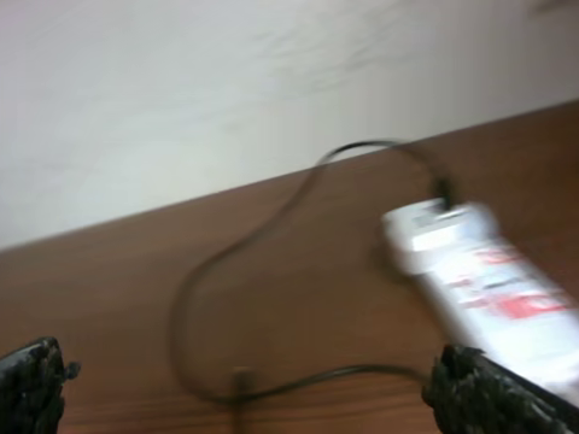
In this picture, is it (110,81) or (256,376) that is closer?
(256,376)

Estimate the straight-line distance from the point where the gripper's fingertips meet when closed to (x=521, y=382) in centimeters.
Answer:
5.5

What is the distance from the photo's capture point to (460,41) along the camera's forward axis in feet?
1.786

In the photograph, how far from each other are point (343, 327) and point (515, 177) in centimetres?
27.6

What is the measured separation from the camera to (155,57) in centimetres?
53.6

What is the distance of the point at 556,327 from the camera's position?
0.257 metres

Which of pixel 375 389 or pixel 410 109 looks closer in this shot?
pixel 375 389

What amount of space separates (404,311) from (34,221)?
641 mm

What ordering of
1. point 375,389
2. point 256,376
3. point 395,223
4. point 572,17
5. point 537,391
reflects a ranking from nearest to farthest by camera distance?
point 537,391 < point 375,389 < point 256,376 < point 395,223 < point 572,17

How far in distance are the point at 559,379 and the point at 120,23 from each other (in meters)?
0.593

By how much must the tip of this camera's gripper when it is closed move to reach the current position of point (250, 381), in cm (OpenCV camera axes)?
(-2.2, 9.4, 21.0)

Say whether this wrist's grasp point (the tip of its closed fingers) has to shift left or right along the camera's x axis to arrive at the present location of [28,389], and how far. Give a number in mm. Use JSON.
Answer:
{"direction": "left", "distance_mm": 45}

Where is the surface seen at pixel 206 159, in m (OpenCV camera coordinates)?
(-0.132, -0.091, 0.613)

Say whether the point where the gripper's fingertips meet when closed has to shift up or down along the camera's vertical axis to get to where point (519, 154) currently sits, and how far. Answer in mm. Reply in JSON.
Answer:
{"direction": "up", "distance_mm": 109}

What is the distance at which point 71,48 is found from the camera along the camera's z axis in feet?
1.720

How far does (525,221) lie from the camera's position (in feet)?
1.278

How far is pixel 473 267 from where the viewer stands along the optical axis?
0.314 meters

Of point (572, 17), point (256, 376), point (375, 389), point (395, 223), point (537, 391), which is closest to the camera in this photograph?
point (537, 391)

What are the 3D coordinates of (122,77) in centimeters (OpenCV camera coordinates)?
(-24.3, -20.3, 54.7)

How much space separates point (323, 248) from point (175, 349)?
0.604ft

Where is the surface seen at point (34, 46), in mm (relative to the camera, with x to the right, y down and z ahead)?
(-362, -243, 520)

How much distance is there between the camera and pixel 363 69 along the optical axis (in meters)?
0.557

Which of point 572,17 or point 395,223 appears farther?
point 572,17

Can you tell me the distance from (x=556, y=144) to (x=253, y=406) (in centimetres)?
46.3

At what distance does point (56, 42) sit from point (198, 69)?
204 mm

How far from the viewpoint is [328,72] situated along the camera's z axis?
0.557 m

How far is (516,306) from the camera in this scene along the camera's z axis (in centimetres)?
27.5
